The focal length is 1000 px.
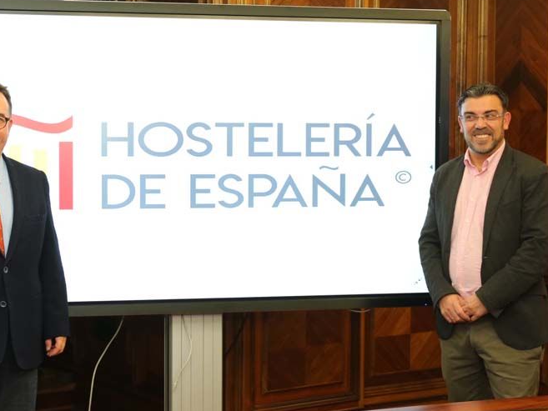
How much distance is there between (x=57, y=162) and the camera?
3.56m

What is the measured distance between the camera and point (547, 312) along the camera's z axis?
12.2 ft

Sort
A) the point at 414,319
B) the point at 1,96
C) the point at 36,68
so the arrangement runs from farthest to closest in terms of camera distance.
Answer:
1. the point at 414,319
2. the point at 36,68
3. the point at 1,96

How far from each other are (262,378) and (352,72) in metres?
1.59

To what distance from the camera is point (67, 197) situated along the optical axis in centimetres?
358

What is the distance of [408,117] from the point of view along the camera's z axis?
13.0 feet

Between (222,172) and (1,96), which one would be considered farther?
(222,172)

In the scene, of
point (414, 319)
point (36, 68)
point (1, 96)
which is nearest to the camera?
point (1, 96)

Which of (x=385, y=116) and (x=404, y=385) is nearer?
(x=385, y=116)

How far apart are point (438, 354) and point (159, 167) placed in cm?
227

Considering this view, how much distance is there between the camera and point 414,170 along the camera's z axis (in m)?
3.98

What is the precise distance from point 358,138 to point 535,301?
885mm

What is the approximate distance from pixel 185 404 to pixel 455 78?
232 centimetres

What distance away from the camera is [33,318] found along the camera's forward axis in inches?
117

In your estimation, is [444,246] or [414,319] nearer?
[444,246]

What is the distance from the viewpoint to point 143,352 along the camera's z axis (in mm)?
5015

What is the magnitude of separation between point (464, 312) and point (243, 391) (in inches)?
52.3

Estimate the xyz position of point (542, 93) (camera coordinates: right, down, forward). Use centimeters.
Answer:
(129, -54, 494)

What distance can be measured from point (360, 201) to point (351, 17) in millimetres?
707

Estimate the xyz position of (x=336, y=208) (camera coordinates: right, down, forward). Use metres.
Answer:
(0.24, 0.01, 3.89)

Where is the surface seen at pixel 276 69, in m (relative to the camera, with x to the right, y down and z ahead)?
(0.01, -0.51, 3.79)

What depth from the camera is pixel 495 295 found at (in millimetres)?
3591

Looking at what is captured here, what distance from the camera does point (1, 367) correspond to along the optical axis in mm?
2980
